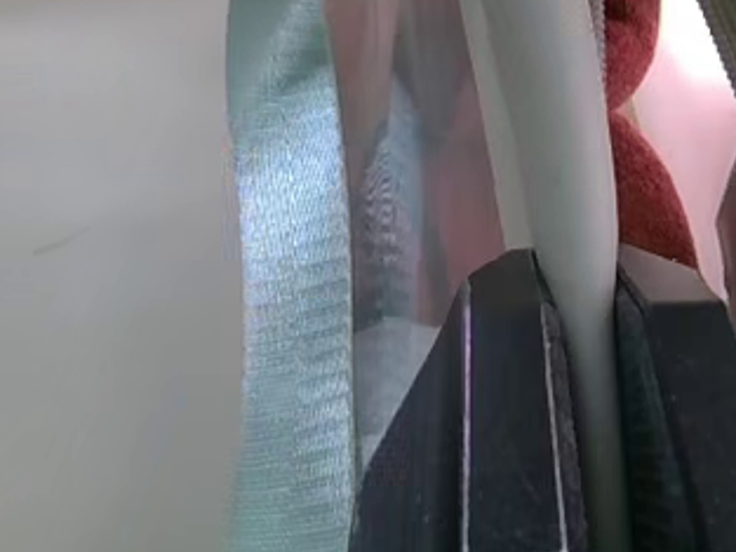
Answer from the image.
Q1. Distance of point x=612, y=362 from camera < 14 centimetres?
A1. Yes.

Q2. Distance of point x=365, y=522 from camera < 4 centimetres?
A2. No.

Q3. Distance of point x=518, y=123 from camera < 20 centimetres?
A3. Yes.

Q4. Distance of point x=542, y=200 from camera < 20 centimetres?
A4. Yes.

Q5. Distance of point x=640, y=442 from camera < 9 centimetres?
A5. Yes.

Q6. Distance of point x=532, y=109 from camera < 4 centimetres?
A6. No.

